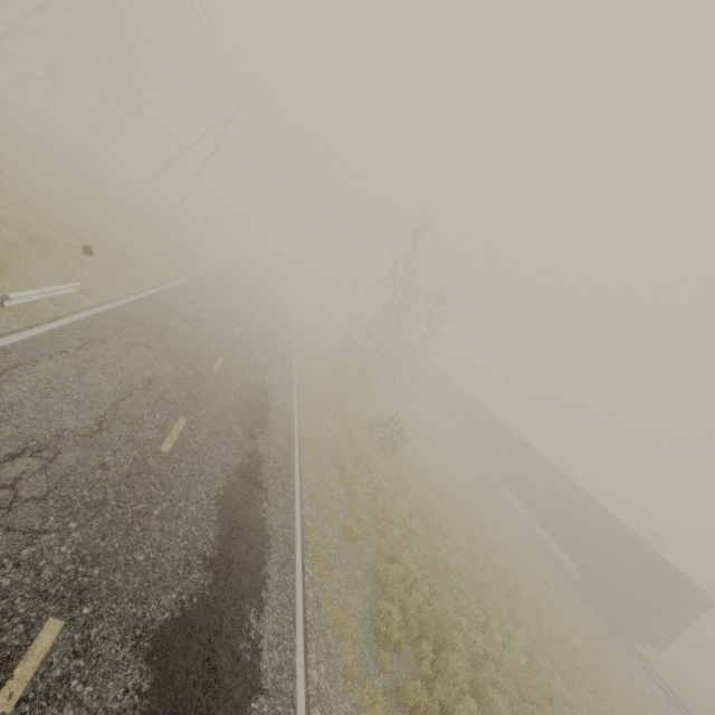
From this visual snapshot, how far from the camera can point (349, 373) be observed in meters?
24.8

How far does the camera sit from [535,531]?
27.7m

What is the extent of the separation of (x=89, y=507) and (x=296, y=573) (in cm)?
411

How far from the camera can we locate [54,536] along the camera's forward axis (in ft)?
15.7

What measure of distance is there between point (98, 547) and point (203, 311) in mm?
13081

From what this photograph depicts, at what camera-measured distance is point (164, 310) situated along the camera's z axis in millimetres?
13703

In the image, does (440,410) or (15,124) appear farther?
(440,410)

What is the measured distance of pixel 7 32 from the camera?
16.5 meters

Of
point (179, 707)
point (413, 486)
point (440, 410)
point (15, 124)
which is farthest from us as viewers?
point (440, 410)

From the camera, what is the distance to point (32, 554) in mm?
4453

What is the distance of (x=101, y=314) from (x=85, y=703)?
9.40m

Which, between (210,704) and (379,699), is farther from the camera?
(379,699)

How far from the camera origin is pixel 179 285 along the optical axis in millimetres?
17516

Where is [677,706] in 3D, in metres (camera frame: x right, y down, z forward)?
(14.86, 16.20, 16.59)

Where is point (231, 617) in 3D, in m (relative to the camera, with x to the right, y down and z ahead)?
(-1.98, 4.10, 5.64)

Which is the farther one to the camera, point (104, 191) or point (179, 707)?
point (104, 191)

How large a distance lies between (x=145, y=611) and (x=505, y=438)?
104 feet

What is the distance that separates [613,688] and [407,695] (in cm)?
1390

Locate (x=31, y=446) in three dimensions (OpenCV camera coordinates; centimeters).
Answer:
(-510, 139, 560)

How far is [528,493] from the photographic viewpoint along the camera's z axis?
89.2 ft

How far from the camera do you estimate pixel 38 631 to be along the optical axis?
3916mm

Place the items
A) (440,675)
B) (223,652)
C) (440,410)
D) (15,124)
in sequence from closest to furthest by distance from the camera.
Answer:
(223,652) < (440,675) < (15,124) < (440,410)
